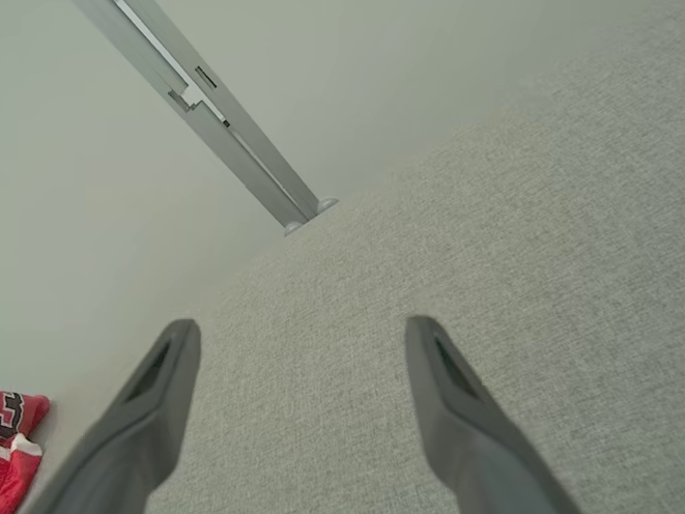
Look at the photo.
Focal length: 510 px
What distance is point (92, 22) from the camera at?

644 millimetres.

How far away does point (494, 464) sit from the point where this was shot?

74 millimetres.

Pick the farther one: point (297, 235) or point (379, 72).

Point (379, 72).

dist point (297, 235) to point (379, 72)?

342 millimetres.

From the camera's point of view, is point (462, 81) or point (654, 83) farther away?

Point (462, 81).

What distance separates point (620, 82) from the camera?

328 millimetres.

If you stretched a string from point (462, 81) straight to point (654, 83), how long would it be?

440 millimetres.

